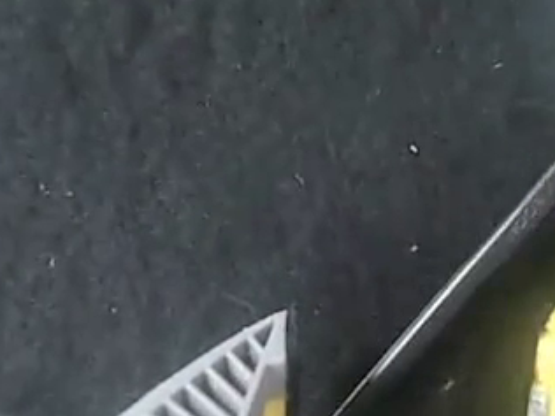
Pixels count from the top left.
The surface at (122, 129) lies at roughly 150 millimeters from the camera.
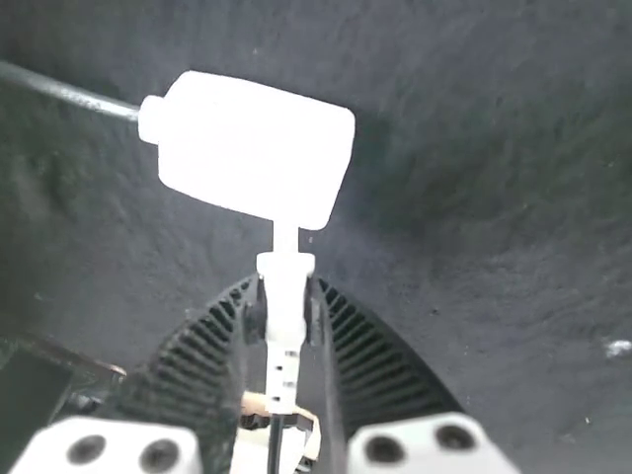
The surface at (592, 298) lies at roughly 157 millimeters from the camera.
